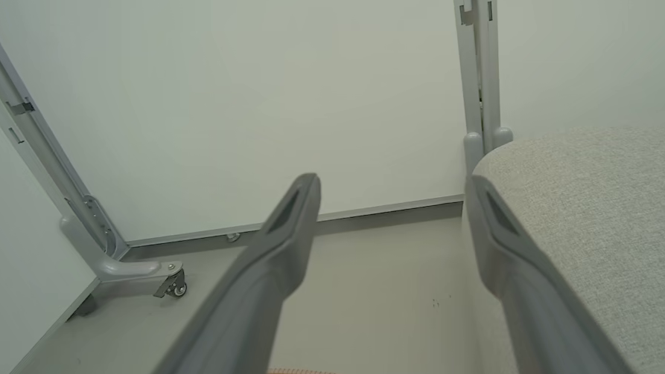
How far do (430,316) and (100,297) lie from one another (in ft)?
2.779

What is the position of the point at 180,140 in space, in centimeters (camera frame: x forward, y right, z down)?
(87.9, -34.6, -10.9)

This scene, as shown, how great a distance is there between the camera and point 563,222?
12.71 inches

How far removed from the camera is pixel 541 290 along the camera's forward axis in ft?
0.228

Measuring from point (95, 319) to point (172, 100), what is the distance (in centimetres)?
56.6

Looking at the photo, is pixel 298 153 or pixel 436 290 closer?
pixel 436 290

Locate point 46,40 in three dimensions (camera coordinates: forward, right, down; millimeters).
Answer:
(799, -598, -308)

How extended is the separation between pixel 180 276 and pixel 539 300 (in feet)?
3.160

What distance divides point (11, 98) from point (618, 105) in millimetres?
1296

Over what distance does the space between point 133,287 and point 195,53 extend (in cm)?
60.3

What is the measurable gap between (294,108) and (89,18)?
44.3 centimetres

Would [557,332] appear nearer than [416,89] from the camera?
Yes

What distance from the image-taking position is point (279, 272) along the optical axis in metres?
0.086

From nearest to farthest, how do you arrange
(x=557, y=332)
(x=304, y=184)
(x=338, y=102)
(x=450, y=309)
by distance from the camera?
(x=557, y=332)
(x=304, y=184)
(x=450, y=309)
(x=338, y=102)

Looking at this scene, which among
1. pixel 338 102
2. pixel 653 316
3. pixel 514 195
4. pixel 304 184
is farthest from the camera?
pixel 338 102

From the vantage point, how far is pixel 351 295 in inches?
31.06

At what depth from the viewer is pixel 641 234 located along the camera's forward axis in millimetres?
273

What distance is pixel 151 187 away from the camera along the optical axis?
3.154 ft

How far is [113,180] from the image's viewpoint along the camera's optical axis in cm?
96.8

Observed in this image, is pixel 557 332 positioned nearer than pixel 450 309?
Yes

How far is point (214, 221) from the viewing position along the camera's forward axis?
39.12 inches

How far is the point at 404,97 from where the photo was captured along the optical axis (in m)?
0.745

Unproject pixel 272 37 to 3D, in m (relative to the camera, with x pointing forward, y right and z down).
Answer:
(0.725, -0.119, -0.297)
